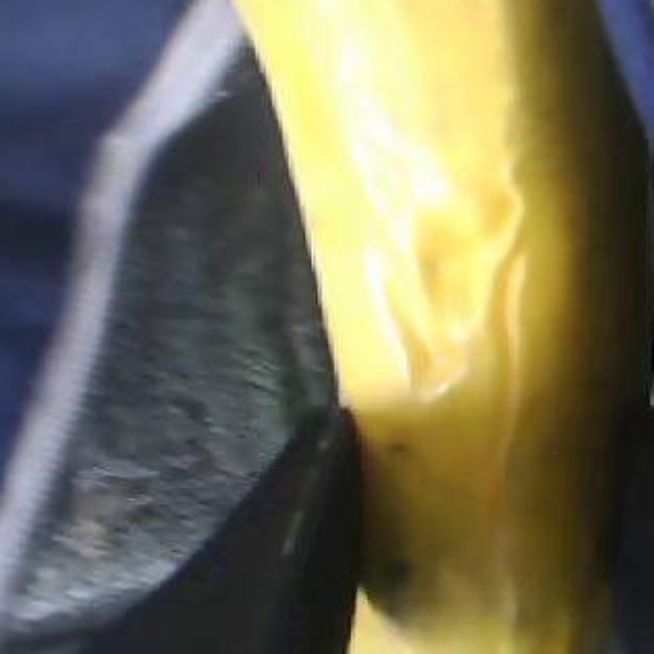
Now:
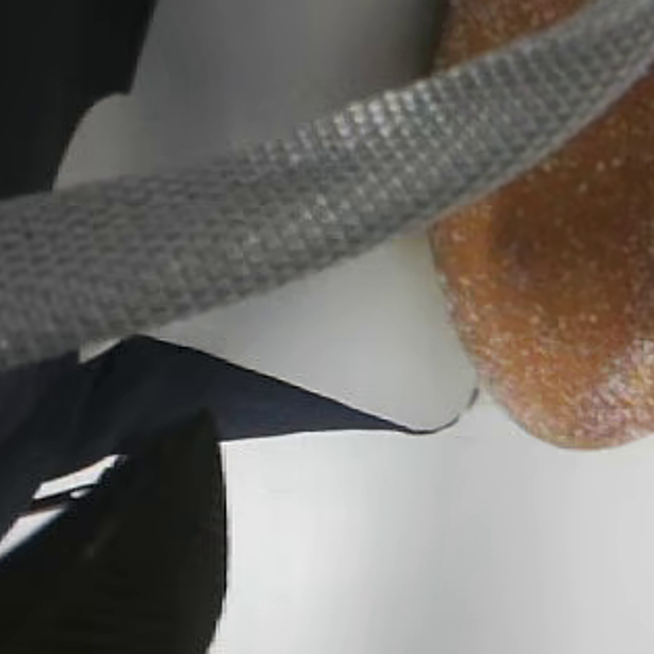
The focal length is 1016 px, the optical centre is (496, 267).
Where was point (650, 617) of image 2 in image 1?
out of view
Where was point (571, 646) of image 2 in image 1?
out of view
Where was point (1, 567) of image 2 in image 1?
on the gripper
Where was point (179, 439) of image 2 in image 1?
on the gripper
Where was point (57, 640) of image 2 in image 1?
on the gripper
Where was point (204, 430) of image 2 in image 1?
on the gripper
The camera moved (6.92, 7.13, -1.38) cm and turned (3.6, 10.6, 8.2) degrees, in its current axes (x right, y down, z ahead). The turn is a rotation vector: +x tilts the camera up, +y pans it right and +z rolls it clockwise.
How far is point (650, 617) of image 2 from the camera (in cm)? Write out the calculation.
Same point in image 1: out of view, so can't triangulate
Estimated depth ≈ 23.6 cm
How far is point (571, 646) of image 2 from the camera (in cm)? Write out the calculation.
Same point in image 1: out of view, so can't triangulate
Estimated depth ≈ 25.4 cm
